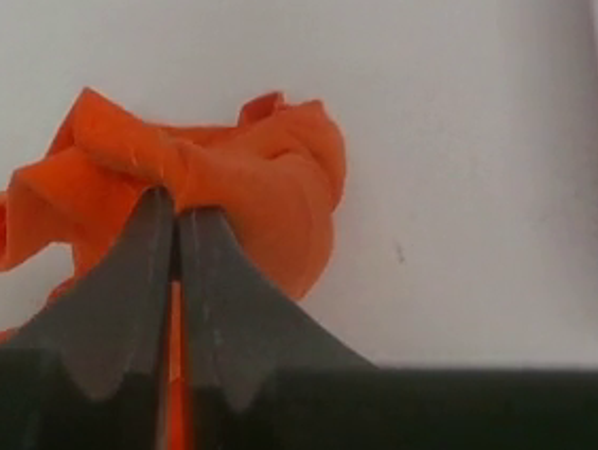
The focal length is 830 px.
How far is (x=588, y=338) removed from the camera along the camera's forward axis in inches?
19.94

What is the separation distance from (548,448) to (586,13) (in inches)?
23.48

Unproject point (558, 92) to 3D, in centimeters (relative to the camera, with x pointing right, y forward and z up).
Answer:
(16.9, 55.9, 8.9)

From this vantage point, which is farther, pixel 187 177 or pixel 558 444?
pixel 187 177

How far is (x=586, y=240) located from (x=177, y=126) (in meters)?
0.264

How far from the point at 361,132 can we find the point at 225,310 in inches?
18.34

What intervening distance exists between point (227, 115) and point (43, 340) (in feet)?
1.582

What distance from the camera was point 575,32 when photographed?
57.3 centimetres

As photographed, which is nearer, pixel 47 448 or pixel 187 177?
pixel 47 448

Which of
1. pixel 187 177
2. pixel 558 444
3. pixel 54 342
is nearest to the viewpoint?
pixel 558 444

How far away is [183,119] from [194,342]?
48.1 cm

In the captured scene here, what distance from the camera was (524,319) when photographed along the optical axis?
20.08 inches

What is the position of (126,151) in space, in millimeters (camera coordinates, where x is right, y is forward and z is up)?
(-30, 139, 13)

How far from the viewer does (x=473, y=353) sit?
1.649 feet

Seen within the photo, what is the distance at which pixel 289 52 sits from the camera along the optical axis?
0.570 metres

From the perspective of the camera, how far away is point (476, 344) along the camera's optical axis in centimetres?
50.4

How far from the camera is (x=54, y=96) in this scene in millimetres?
563

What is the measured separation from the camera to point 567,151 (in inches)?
21.41

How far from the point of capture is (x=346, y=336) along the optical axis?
50.4 cm

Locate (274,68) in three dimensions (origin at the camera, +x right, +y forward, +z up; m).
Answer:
(-0.016, 0.565, 0.110)

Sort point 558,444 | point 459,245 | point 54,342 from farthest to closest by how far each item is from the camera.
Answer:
point 459,245 → point 54,342 → point 558,444

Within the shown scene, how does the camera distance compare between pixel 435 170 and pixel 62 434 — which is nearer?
pixel 62 434

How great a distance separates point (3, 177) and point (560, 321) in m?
0.364
